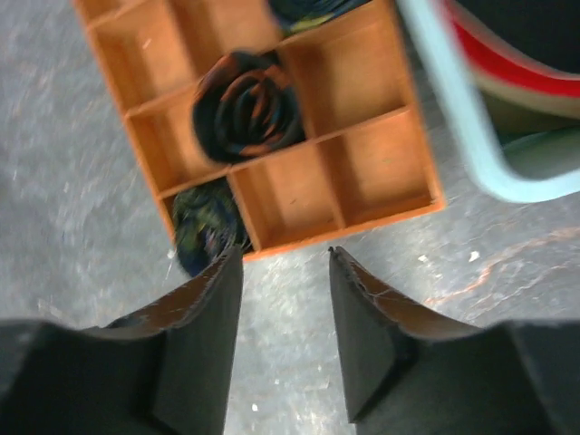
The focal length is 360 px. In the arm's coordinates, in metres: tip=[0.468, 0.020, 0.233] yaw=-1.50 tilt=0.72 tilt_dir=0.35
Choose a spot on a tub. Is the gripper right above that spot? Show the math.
Tub: at (450, 95)
Where the gripper would land: (334, 199)
Gap right in the picture ~ 0.073 m
Gap up in the picture ~ 0.073 m
Picture right, in the arm's axes = (cos(yaw), sin(yaw)) = (cos(-1.50), sin(-1.50)) = (0.071, -0.997)
Picture up, in the arm's axes = (-sin(yaw), cos(yaw)) = (0.997, 0.071)
Move = gap right * picture right + gap up * picture up = 0.073 * (0.071, -0.997) + 0.073 * (0.997, 0.071) = (0.078, -0.068) m
New position = tip + move = (0.468, 0.020) + (0.078, -0.068) = (0.546, -0.048) m
Distance to move = sqrt(0.078**2 + (-0.068)**2) = 0.103 m
Lined up (within 0.02 m)? 0.103 >= 0.02, so no
